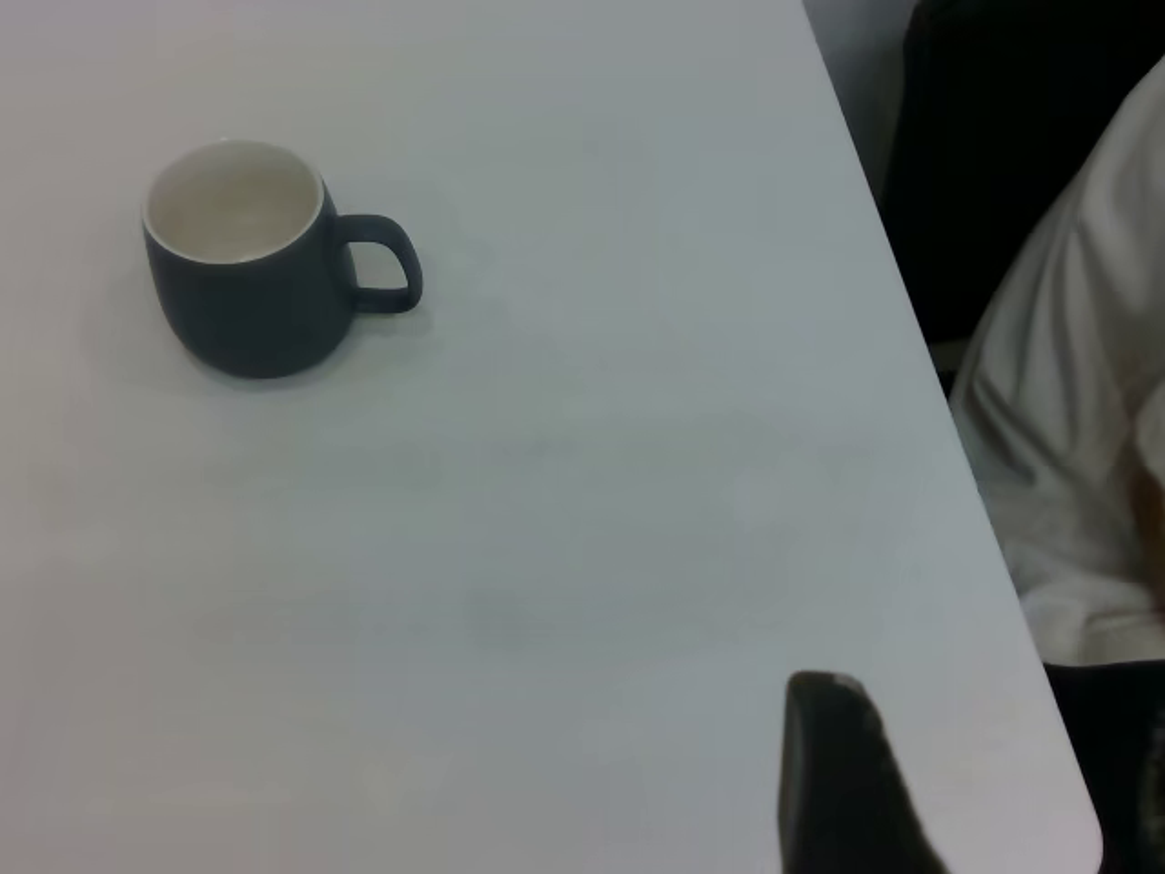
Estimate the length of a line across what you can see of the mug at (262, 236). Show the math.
True size ≈ 11.5 cm
Endpoints: (210, 145), (329, 351)
Size in pixels = √((329 - 210)² + (351 - 145)²) = 238 px
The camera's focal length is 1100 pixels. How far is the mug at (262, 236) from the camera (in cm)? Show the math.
Depth = focal length · true size / size in pixels = 1100 · 11.5 / 238 = 53.2 cm
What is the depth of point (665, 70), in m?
0.712
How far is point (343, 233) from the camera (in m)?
0.550
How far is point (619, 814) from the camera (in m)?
0.463
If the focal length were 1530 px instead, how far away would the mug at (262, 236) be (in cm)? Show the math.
Depth = focal length · true size / size in pixels = 1530 · 11.5 / 238 = 73.9 cm
